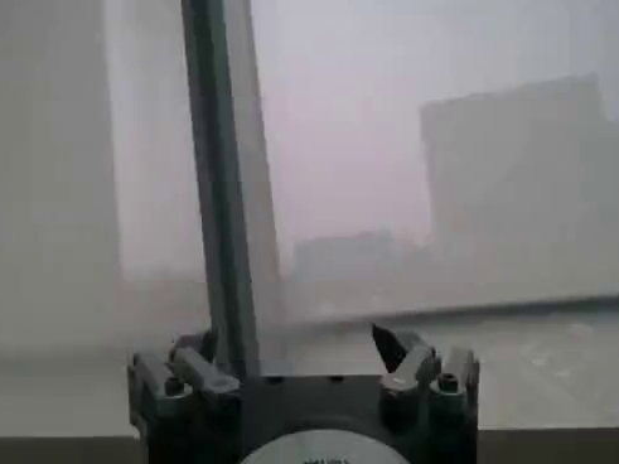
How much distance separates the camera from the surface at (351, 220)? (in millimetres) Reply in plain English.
703 millimetres.
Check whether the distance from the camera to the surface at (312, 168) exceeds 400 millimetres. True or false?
true
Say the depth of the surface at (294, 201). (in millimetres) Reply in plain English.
719 millimetres, roughly.
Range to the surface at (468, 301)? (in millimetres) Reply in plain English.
It's 674 millimetres away.
